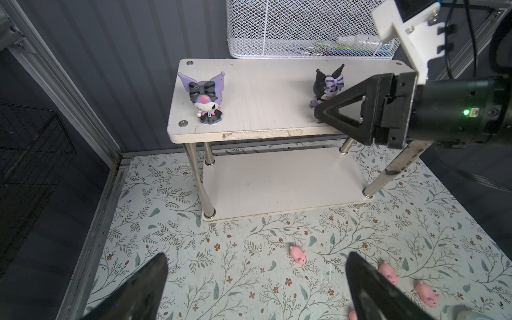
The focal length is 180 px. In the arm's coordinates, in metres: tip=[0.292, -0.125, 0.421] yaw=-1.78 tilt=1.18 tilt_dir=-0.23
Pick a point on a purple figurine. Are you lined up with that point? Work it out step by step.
Purple figurine: pixel (329, 84)
Going straight down, the gripper lands at: (244, 312)
Offset right in the picture ≈ 0.106 m
Offset up in the picture ≈ 0.211 m
Picture right, in the arm's axes = (cos(yaw), sin(yaw)) = (cos(-1.78), sin(-1.78)) = (-0.208, -0.978)
Picture up, in the arm's axes = (-sin(yaw), cos(yaw)) = (0.978, -0.208)
Move = offset right * picture right + offset up * picture up = 0.106 * (-0.208, -0.978) + 0.211 * (0.978, -0.208) = (0.184, -0.148) m
Target = tip + move = (0.292, -0.125) + (0.184, -0.148) = (0.476, -0.273) m
Distance to move = sqrt(0.184^2 + (-0.148)^2) = 0.236 m
Lined up (within 0.02 m)? 0.236 >= 0.02, so no
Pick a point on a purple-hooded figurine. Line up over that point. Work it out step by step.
Purple-hooded figurine: pixel (205, 91)
Going straight down, the gripper lands at: (244, 312)
Offset right in the picture ≈ -0.055 m
Offset up in the picture ≈ 0.166 m
Picture right, in the arm's axes = (cos(yaw), sin(yaw)) = (cos(-1.78), sin(-1.78)) = (-0.208, -0.978)
Picture up, in the arm's axes = (-sin(yaw), cos(yaw)) = (0.978, -0.208)
Move = offset right * picture right + offset up * picture up = -0.055 * (-0.208, -0.978) + 0.166 * (0.978, -0.208) = (0.174, 0.019) m
Target = tip + move = (0.292, -0.125) + (0.174, 0.019) = (0.466, -0.106) m
Distance to move = sqrt(0.174^2 + 0.019^2) = 0.175 m
Lined up before the move (within 0.02 m)? 0.175 >= 0.02, so no
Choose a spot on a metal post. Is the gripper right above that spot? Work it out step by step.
Metal post: pixel (208, 210)
Going straight down, the gripper lands at: (244, 312)
Offset right in the picture ≈ -0.093 m
Offset up in the picture ≈ 0.177 m
Picture right, in the arm's axes = (cos(yaw), sin(yaw)) = (cos(-1.78), sin(-1.78)) = (-0.208, -0.978)
Picture up, in the arm's axes = (-sin(yaw), cos(yaw)) = (0.978, -0.208)
Move = offset right * picture right + offset up * picture up = -0.093 * (-0.208, -0.978) + 0.177 * (0.978, -0.208) = (0.192, 0.054) m
Target = tip + move = (0.292, -0.125) + (0.192, 0.054) = (0.484, -0.071) m
Distance to move = sqrt(0.192^2 + 0.054^2) = 0.199 m
Lined up (within 0.02 m)? 0.199 >= 0.02, so no
